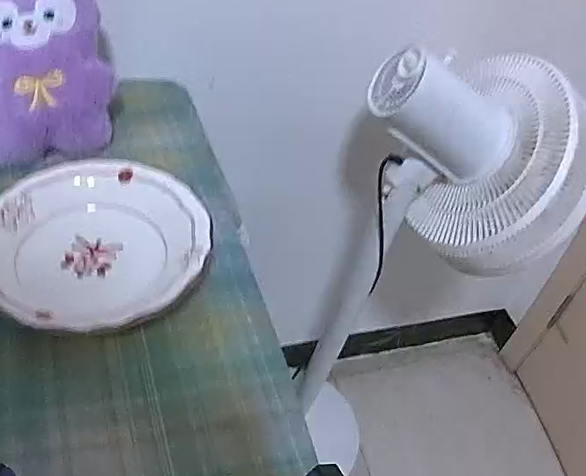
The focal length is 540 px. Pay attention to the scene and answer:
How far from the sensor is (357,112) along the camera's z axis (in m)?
0.765

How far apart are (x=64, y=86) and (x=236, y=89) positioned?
0.880 ft

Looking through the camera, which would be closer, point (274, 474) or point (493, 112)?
point (274, 474)

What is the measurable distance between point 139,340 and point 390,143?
0.588 meters

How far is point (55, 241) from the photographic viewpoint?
0.391m

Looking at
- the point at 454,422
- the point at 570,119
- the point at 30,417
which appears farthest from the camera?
the point at 454,422

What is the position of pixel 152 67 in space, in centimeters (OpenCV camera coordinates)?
(-15.7, -20.7, 61.2)

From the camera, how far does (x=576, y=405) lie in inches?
43.80

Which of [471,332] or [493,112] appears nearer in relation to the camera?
[493,112]

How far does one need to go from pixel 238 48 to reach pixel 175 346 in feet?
1.386

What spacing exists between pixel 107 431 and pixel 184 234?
0.157 m

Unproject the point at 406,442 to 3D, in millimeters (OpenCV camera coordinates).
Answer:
(268, 434, 1129)

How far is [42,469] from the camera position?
264 mm

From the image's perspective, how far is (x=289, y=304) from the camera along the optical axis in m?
1.030

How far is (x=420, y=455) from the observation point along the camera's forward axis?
1111mm

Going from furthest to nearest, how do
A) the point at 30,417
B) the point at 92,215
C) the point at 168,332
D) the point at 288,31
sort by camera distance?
1. the point at 288,31
2. the point at 92,215
3. the point at 168,332
4. the point at 30,417

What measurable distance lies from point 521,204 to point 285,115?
33.3 cm

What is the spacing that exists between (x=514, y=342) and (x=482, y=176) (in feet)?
2.780

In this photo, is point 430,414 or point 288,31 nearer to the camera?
point 288,31

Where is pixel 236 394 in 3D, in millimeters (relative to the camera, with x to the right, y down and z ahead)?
(-34, 97, 327)

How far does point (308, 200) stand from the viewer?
855mm

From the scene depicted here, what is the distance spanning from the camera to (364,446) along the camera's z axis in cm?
110.4

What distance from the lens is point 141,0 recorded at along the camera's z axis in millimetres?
552
